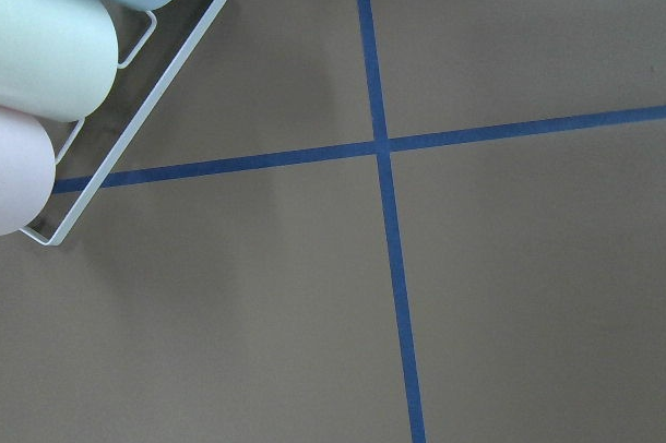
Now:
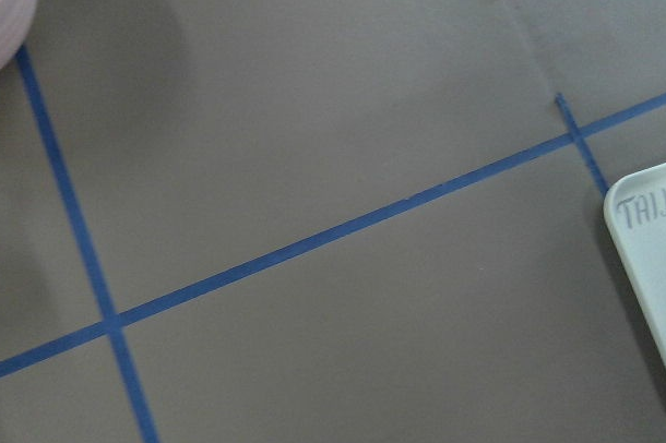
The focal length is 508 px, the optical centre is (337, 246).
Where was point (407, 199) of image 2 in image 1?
out of view
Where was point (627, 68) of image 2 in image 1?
out of view
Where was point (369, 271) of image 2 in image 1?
[633, 164]
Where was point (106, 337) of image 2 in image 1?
[375, 156]
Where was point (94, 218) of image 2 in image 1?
[386, 43]
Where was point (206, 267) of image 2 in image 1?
[477, 117]
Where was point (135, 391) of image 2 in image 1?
[388, 211]
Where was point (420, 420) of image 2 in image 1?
[639, 320]
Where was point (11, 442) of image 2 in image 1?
[278, 223]
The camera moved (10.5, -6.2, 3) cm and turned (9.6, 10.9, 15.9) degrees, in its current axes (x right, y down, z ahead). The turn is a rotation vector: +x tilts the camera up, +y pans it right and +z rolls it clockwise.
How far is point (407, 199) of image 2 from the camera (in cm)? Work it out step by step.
In image 1: out of view, so can't triangulate
Estimated depth ≈ 40.8 cm
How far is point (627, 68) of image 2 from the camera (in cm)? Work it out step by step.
In image 1: out of view, so can't triangulate
Estimated depth ≈ 46.9 cm
